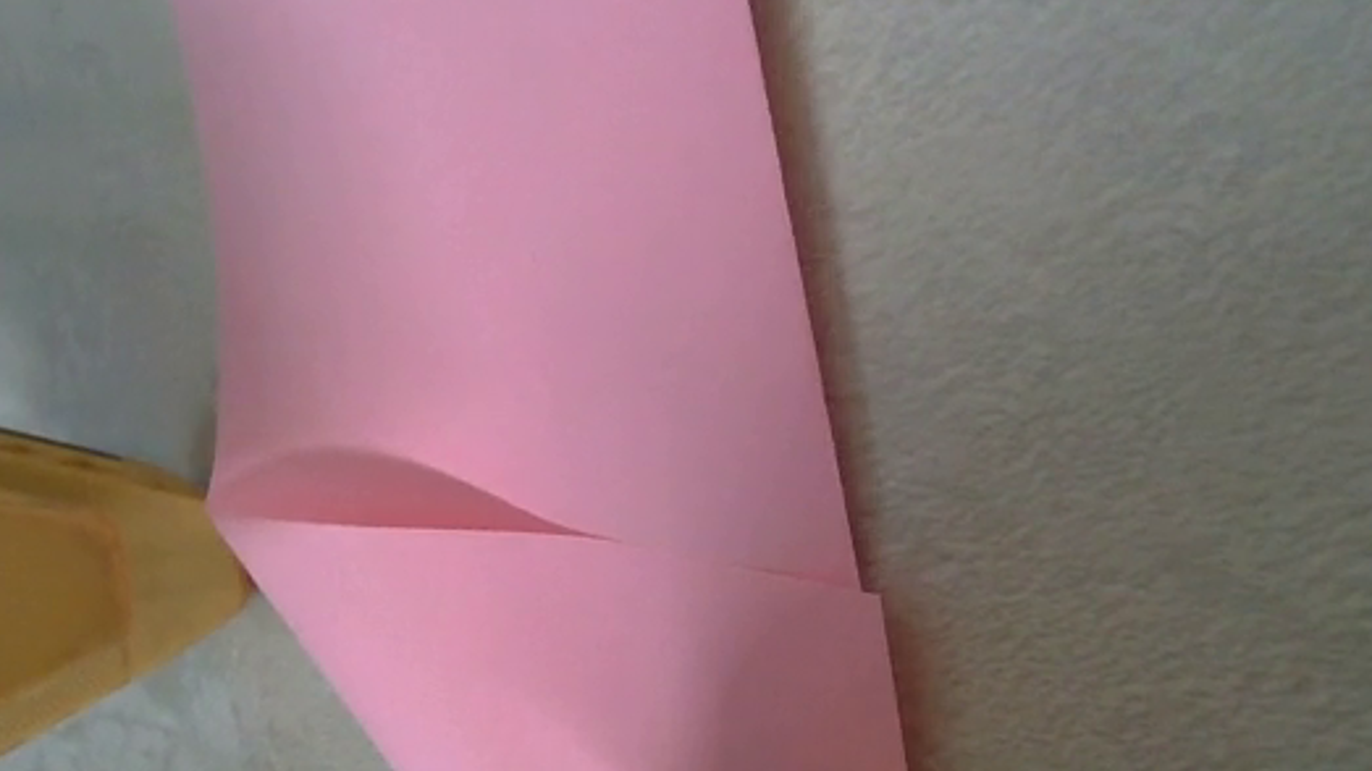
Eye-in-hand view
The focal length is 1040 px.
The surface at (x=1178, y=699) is 0.0 cm above the work surface.
